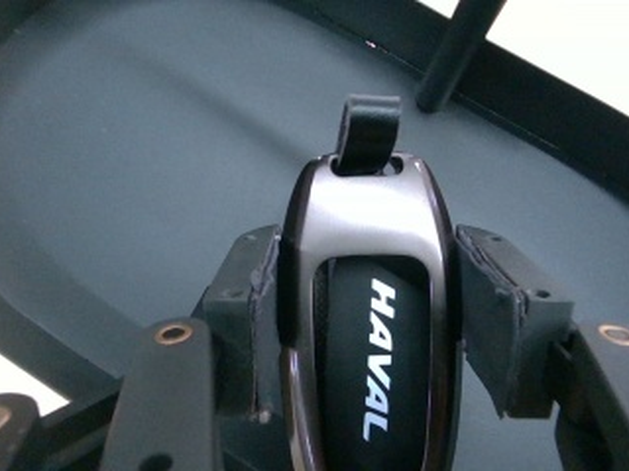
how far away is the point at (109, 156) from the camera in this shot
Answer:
That's 157 mm.
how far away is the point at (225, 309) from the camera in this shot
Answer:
That's 70 mm.
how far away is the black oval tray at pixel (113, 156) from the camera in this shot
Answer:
That's 157 mm.
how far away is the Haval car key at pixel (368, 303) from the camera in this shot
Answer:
That's 86 mm.
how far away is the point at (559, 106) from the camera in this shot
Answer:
That's 142 mm.
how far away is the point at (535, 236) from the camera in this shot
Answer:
That's 152 mm.
